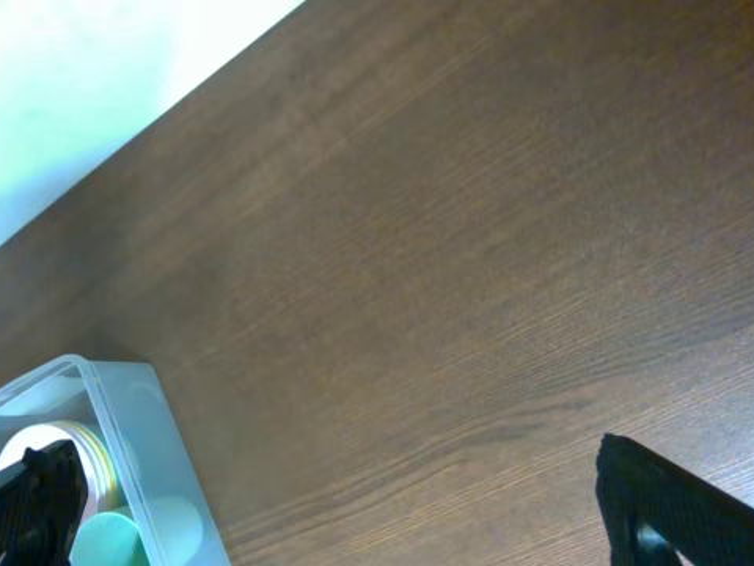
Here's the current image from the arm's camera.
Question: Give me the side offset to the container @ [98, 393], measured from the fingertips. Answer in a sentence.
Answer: With respect to the gripper tips, the lateral displacement of the container @ [98, 393] is 7.1 inches left.

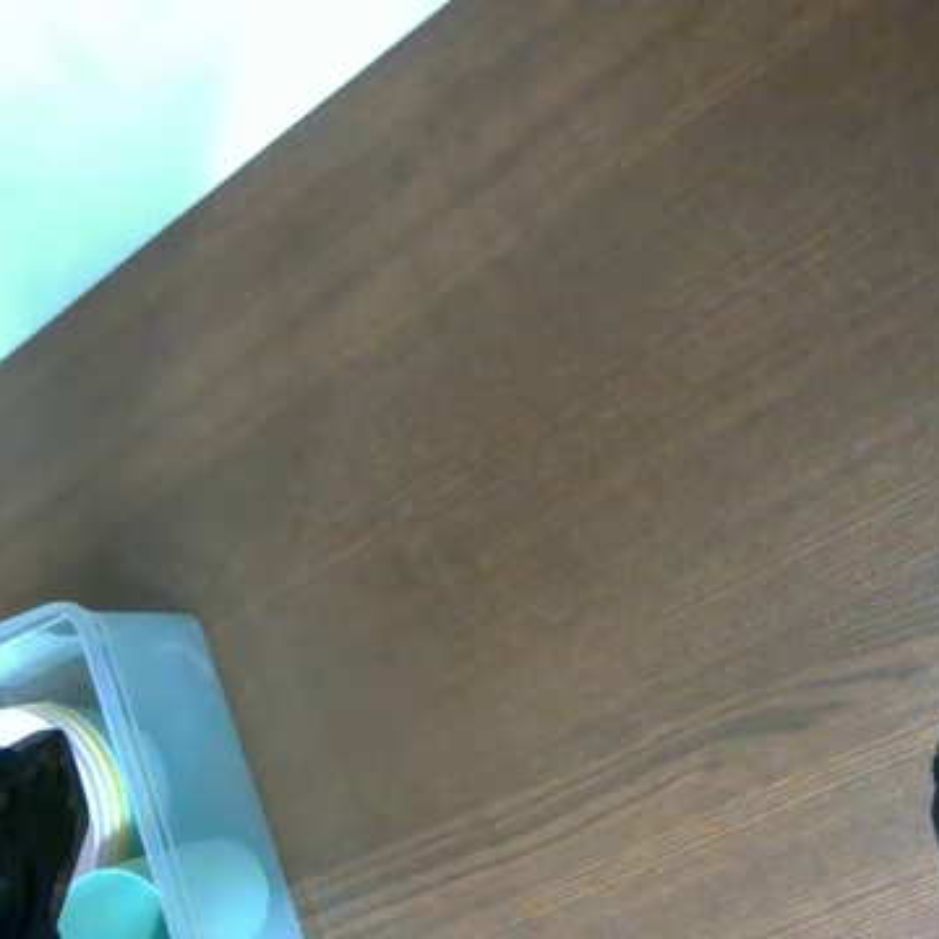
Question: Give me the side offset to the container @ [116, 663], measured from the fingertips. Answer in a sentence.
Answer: With respect to the gripper tips, the lateral displacement of the container @ [116, 663] is 6.9 inches left.

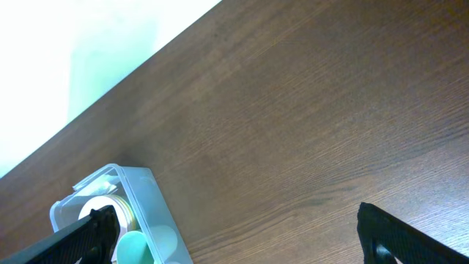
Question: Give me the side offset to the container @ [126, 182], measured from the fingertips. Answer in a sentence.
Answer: With respect to the gripper tips, the lateral displacement of the container @ [126, 182] is 7.1 inches left.

